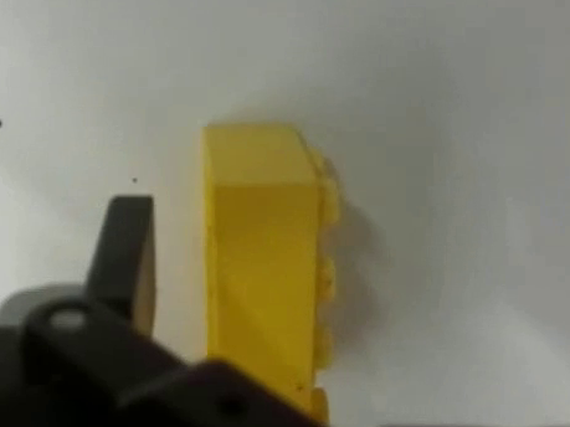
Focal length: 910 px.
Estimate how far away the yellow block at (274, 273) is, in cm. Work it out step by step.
True size ≈ 2.5 cm
Edges: (205, 273), (334, 273)
Size in the image = 334 - 205 = 129 px
Depth = focal length * true size / size in the image = 910 * 2.5 / 129 = 17.6 cm
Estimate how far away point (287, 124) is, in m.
0.19
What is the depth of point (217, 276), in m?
0.17
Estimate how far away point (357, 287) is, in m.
0.21
